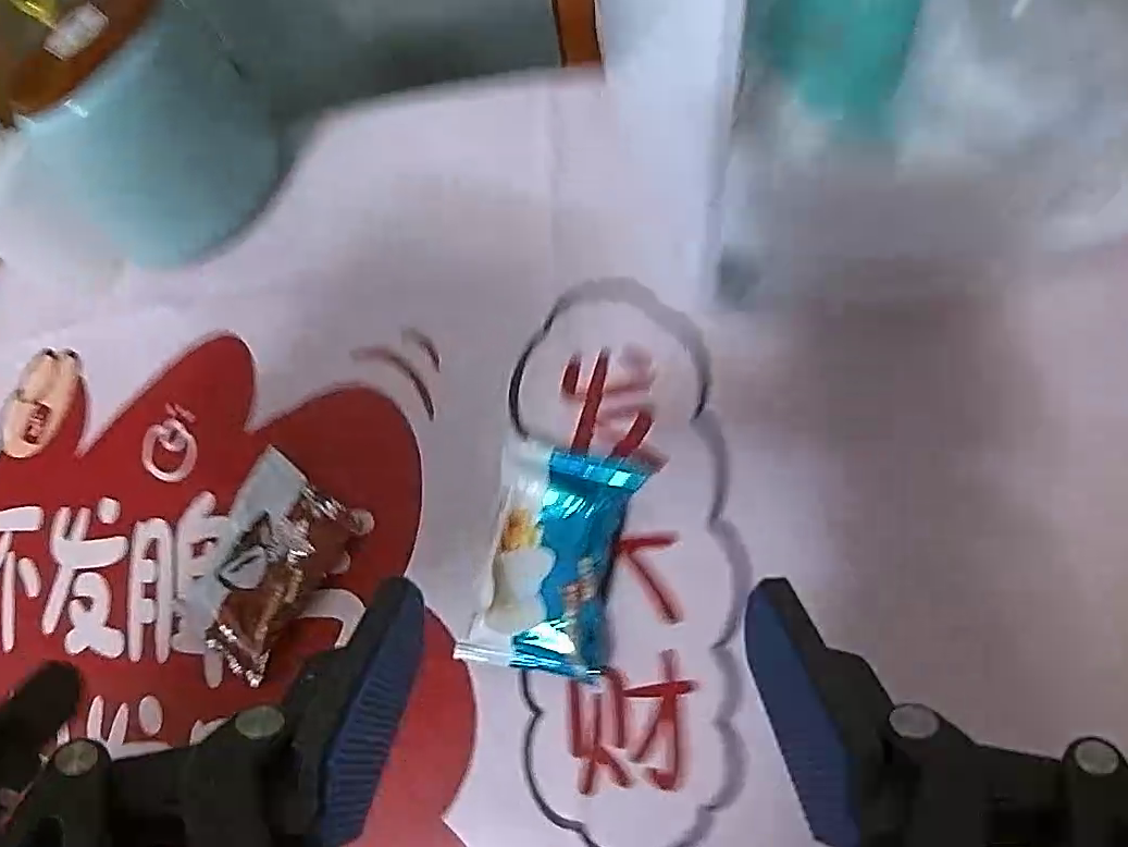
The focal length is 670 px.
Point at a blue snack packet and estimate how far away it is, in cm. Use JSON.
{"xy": [560, 514], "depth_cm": 22.1}
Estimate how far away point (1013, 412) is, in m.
0.233
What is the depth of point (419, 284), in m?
0.280
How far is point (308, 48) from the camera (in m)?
0.325
